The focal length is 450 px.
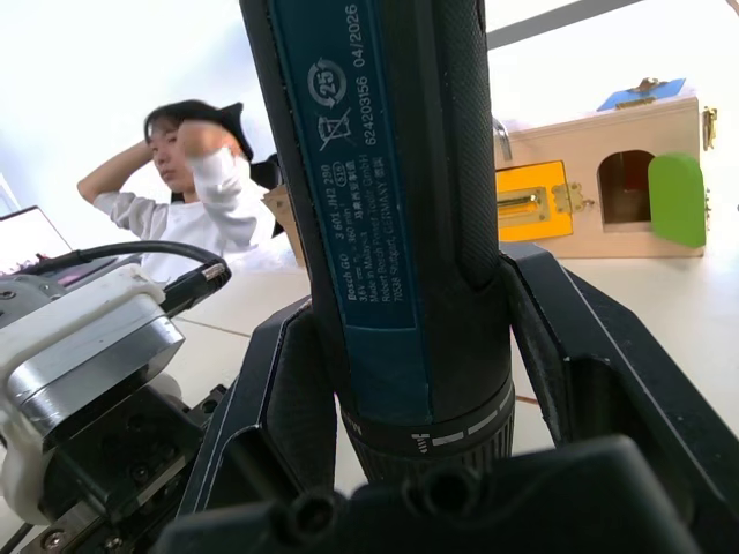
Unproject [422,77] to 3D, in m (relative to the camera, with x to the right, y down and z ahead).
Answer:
(0.007, -0.027, 0.063)

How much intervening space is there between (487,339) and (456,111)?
40 millimetres

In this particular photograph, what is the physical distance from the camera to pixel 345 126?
0.215 feet

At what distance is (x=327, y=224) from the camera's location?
0.07 m

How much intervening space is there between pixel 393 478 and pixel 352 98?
0.235ft

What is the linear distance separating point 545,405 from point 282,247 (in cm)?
69.1

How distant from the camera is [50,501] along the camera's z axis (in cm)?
13.1

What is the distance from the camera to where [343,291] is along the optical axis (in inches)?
3.04

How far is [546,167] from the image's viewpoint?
44.3 centimetres

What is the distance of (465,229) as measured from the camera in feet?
0.24

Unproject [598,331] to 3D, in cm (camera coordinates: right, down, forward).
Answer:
(3.2, 0.8, 6.3)

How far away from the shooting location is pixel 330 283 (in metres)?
0.08

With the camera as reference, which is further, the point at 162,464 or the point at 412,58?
the point at 162,464

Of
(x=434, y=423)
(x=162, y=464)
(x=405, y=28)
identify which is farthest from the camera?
(x=162, y=464)

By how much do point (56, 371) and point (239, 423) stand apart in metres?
0.07

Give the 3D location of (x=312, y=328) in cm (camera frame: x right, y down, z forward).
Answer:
(-1.1, 1.1, 8.9)

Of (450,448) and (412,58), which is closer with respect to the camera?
(412,58)

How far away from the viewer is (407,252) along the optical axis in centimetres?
7.1

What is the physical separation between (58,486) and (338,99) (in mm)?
136

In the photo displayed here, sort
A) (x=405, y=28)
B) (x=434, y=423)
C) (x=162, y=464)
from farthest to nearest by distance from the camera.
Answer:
(x=162, y=464) → (x=434, y=423) → (x=405, y=28)

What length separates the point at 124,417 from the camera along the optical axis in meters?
0.13

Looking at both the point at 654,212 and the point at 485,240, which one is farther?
the point at 654,212
